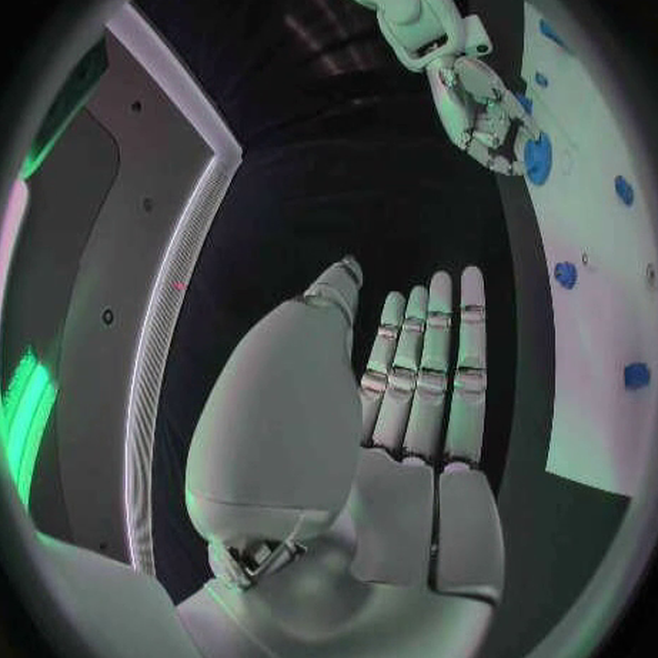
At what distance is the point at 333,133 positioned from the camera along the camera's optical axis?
87.8 centimetres

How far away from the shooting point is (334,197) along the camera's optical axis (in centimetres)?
73.6

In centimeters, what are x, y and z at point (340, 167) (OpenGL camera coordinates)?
(5.1, 59.6, -77.6)

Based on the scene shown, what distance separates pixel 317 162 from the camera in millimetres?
852

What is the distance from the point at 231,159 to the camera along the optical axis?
4.022 feet

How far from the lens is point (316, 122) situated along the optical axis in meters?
0.943

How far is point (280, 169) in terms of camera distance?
38.19 inches

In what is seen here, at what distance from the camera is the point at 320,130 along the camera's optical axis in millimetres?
931

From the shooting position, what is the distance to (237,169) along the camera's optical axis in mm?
1262

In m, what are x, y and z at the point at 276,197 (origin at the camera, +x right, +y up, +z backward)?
(-0.273, 0.543, -0.894)

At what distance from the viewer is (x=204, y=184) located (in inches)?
43.22

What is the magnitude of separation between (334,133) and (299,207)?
47.4 cm

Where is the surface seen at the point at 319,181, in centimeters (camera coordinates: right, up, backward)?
(-4.8, 54.6, -80.1)
